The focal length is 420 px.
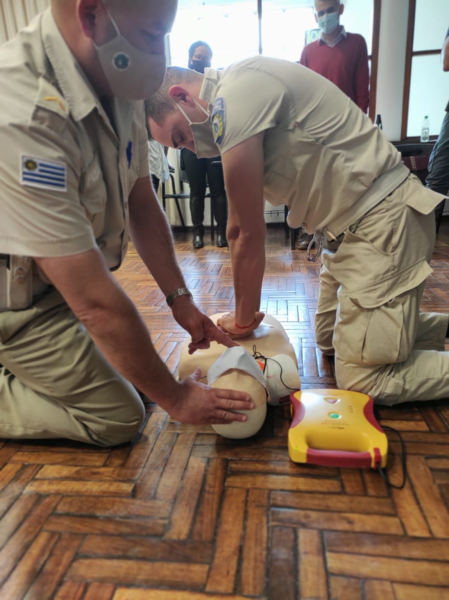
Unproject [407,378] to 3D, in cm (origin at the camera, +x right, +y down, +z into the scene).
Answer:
(52, 22, 120)

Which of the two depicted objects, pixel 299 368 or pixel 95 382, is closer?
pixel 95 382

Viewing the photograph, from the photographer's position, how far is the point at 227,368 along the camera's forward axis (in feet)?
3.51

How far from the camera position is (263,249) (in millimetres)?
1248

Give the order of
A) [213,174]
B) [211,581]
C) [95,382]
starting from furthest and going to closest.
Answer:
[213,174]
[95,382]
[211,581]

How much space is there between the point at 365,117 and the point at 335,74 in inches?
87.5

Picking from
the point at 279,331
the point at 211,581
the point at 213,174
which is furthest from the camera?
the point at 213,174

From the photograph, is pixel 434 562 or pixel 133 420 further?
pixel 133 420

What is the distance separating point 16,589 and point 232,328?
2.74 feet

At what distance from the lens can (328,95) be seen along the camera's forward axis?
44.5 inches

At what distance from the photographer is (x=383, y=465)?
38.0 inches

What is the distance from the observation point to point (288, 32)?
4.10 metres

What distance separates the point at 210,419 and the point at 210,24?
14.7 feet

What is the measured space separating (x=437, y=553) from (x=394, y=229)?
76 centimetres

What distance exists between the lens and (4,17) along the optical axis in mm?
4102

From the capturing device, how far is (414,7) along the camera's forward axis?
12.3ft

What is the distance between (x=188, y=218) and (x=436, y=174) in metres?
2.47

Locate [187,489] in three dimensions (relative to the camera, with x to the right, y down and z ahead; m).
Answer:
(-0.08, 0.43, 0.96)

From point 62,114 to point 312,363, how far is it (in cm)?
112

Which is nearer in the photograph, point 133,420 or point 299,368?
point 133,420

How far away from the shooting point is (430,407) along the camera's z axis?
121cm

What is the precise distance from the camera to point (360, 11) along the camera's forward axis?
3.91m

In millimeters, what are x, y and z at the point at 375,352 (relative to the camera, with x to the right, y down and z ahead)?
(420, 145, 1177)
